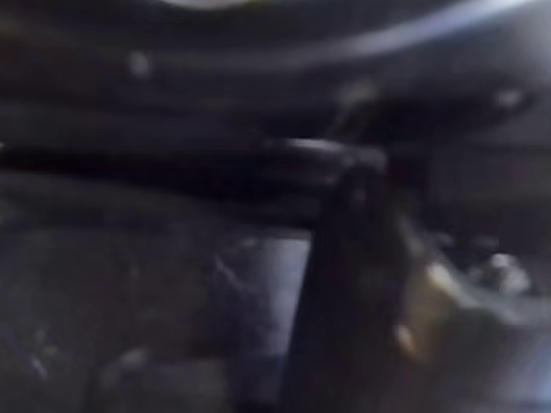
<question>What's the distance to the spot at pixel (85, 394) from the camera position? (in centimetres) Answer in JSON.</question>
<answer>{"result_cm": 7.0}</answer>
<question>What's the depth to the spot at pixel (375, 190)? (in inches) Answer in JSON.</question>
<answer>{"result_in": 2.0}</answer>
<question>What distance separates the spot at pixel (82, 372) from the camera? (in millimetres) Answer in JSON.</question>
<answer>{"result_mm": 69}</answer>
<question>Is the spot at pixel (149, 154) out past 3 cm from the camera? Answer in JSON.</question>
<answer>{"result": true}</answer>
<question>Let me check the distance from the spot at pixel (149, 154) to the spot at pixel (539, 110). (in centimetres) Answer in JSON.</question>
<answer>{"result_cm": 4.1}</answer>
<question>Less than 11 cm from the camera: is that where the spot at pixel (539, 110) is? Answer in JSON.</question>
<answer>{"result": true}</answer>
